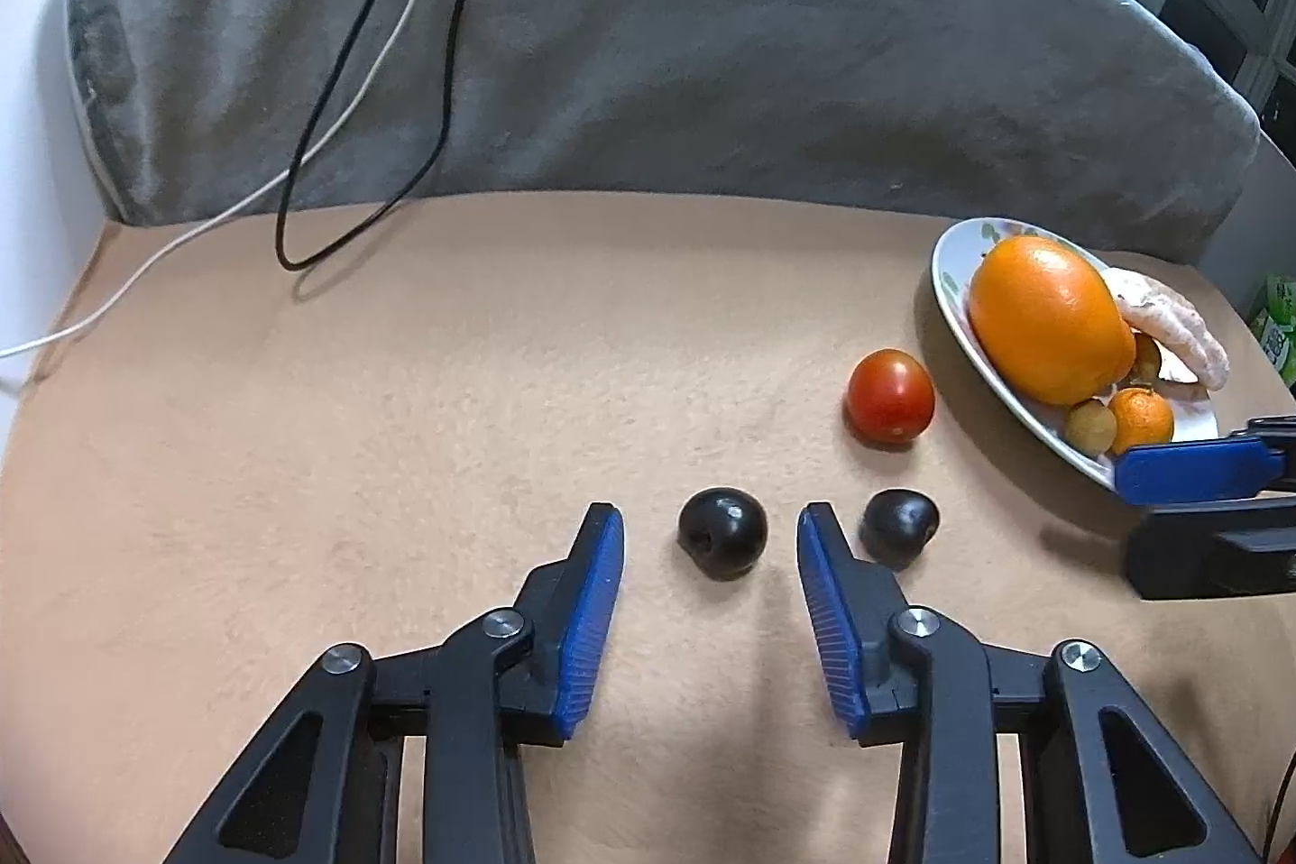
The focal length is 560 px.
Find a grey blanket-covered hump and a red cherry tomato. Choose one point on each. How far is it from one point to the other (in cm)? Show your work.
Grey blanket-covered hump: at (754, 9), depth ≈ 20.0 cm
Red cherry tomato: at (889, 391), depth ≈ 17.7 cm
Offset across the image ≈ 16.6 cm
Depth offset = 20.0 - 17.7 = 2.3 cm
Straight-line distance = √(offset across the image² + depth offset²) = √(16.6² + 2.3²) = 16.8 cm
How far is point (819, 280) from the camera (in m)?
0.244
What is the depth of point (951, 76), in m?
0.236
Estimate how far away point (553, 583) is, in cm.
8.9
